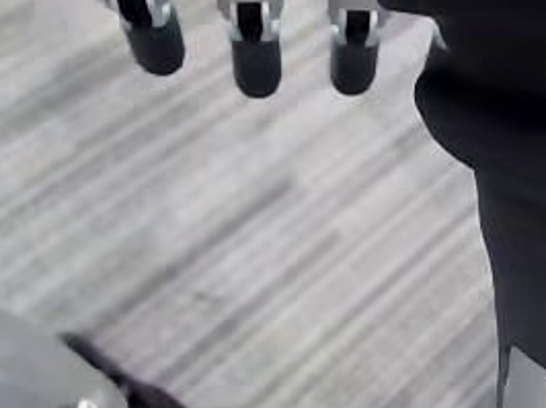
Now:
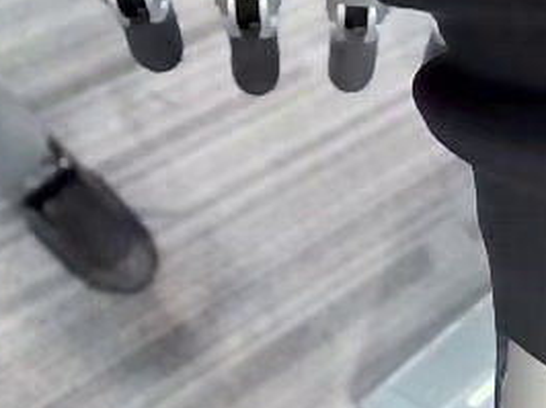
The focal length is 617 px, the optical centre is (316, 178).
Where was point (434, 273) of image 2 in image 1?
out of view
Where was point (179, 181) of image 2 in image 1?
[237, 374]
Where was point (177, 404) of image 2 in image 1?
out of view
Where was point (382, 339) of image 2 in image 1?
out of view
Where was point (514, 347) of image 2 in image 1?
on the gripper
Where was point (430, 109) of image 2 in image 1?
on the gripper
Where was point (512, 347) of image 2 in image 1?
on the gripper
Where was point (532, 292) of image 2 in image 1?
on the gripper
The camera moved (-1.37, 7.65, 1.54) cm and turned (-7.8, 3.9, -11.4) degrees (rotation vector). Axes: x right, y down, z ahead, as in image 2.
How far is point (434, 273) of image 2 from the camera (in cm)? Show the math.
Same point in image 1: out of view, so can't triangulate
Estimated depth ≈ 62.1 cm
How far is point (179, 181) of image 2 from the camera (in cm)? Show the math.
Same point in image 1: (237, 374)
Lens distortion: small
With the camera's turn undone = (237, 374) rotated by (7.8, -3.9, 11.4) degrees = (169, 264)
Parallax in y = 264 − 181 = 83 px
Pixels from centre = 264 − 178 = 86 px
Depth = (focal length × move down − pixels from centre × move ahead) ÷ parallax = (617 × 7.65 − 86 × 1.54) ÷ 83 = (4720.05 − 132.44) ÷ 83 = 4587.61 ÷ 83 = 55.3 cm
